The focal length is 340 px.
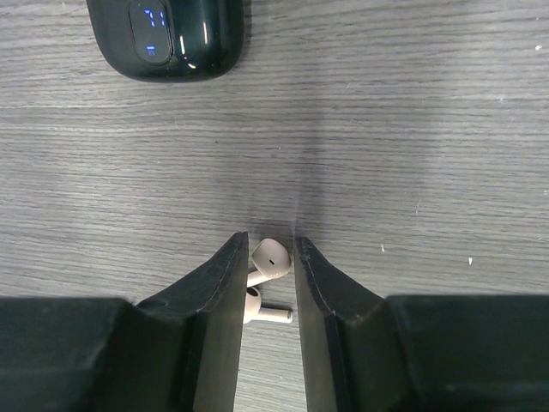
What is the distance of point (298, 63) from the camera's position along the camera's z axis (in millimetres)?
120

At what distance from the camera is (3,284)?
0.215 meters

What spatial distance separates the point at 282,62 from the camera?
0.121 meters

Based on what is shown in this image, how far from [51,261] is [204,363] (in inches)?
6.93

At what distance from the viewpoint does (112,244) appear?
6.97 inches

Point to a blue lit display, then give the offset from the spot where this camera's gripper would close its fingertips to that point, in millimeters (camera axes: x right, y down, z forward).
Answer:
(164,34), offset (-32, -72, -45)

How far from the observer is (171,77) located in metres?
0.114

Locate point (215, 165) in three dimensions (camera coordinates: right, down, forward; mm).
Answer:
(-26, -17, 144)

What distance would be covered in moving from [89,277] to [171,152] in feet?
0.332

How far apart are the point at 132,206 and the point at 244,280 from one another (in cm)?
7.0

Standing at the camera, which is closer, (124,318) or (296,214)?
(124,318)

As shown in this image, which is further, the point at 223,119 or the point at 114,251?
the point at 114,251

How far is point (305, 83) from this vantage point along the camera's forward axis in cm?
12.2

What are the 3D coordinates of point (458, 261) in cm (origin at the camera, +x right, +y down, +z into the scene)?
(7.5, 2.3, 13.6)

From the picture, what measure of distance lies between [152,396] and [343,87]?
0.108 meters

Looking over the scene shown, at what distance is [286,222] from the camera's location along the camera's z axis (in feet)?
0.483

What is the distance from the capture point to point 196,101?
134 millimetres

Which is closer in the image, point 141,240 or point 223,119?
point 223,119
